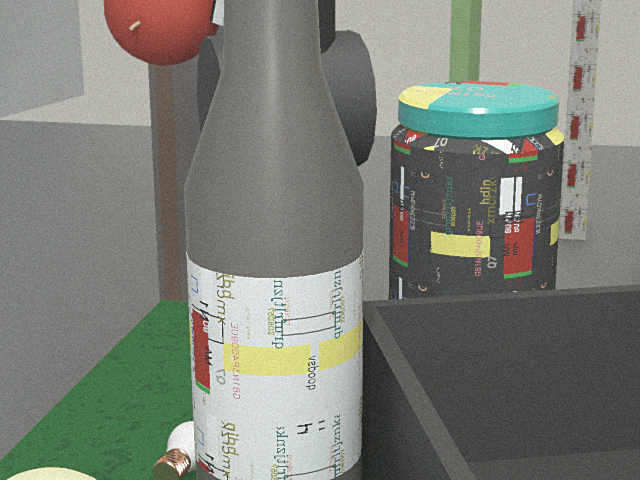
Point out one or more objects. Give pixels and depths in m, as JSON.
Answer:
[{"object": "jar", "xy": [474, 190], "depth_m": 0.531}]

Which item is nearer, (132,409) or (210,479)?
(210,479)

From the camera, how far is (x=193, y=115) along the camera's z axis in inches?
86.20

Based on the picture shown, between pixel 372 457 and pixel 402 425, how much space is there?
0.199ft

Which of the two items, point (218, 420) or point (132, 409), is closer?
point (218, 420)

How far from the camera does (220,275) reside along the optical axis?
14.61 inches

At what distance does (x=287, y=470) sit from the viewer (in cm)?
38.7

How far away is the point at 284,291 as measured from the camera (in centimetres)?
36.8

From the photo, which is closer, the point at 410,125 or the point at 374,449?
the point at 374,449

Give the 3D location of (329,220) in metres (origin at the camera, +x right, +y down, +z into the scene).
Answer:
(0.003, -0.006, 0.367)

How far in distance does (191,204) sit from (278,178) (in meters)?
0.033

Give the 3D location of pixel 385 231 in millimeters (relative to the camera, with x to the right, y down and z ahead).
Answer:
(208, -27, 3679)

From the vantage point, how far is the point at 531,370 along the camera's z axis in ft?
1.554

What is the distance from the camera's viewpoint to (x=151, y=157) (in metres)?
4.667

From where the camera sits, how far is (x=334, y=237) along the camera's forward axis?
1.215 ft

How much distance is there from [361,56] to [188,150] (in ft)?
5.843

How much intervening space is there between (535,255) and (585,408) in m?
0.092

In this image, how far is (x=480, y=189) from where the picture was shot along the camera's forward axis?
531 mm
